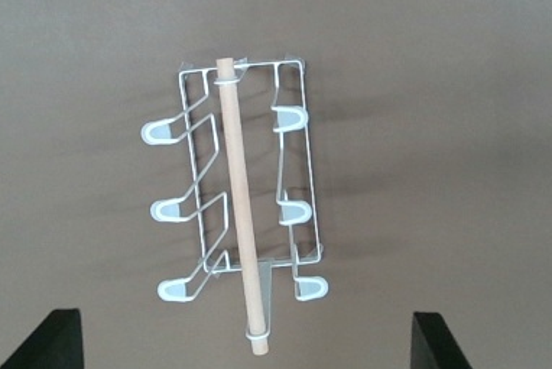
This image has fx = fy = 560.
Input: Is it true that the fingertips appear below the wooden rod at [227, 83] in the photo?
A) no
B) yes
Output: B
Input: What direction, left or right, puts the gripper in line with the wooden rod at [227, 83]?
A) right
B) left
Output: B
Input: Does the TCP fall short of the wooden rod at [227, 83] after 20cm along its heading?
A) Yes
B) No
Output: A
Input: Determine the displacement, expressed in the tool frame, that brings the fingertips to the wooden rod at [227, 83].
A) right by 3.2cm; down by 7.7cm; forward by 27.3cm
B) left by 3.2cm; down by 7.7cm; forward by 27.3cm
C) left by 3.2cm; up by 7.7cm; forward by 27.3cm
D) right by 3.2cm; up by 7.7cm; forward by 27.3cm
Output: C
